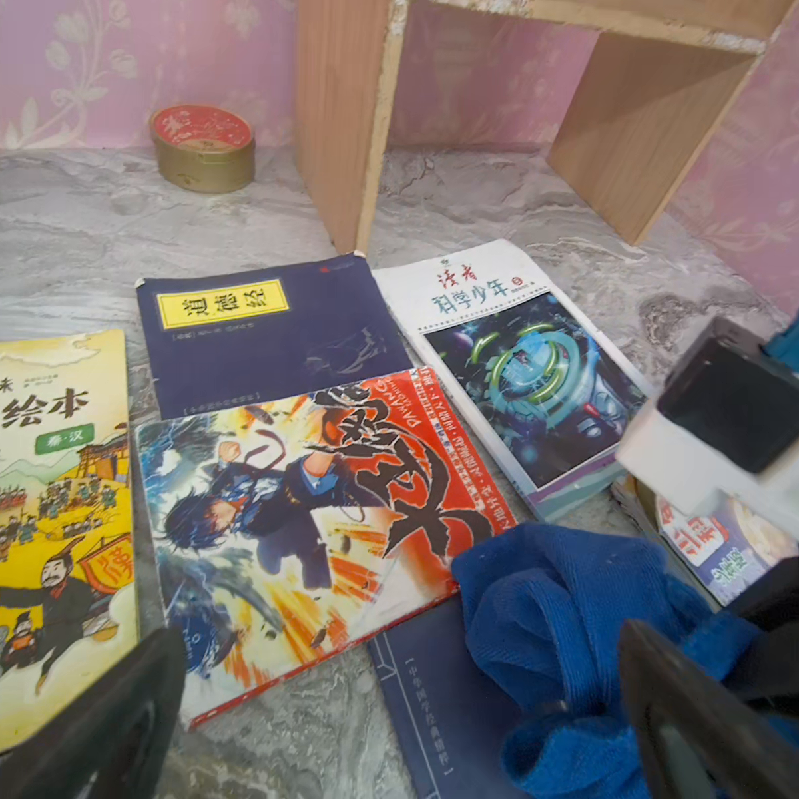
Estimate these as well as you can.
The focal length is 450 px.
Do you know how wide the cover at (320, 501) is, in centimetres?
14.5
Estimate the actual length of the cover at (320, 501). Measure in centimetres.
20.4
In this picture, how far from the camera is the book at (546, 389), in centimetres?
38.5
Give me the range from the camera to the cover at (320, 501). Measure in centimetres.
27.0
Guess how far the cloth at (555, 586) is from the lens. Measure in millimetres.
184
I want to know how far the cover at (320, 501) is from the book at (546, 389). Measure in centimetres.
21.7
